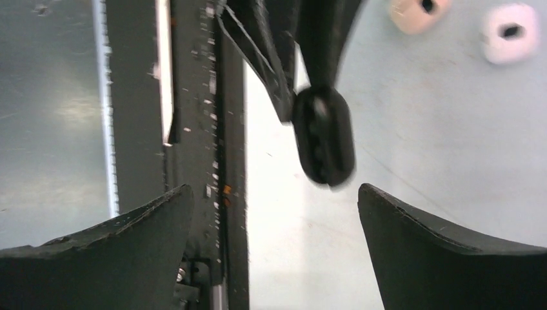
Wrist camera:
Query: Checking: how far is the point at 402,29 from the point at 530,296 (cm)? Round it.
Result: Straight line: 29 cm.
Query: What's the distance from my viewpoint to the point at 420,183 (cm)? Round it.
Result: Depth: 31 cm.
Query: The point at 414,133 and the point at 530,296: which is further from the camera?
Result: The point at 414,133, it's more distant.
Query: Depth of the point at 269,79 from the viewer (cm)? Round it.
Result: Roughly 17 cm.
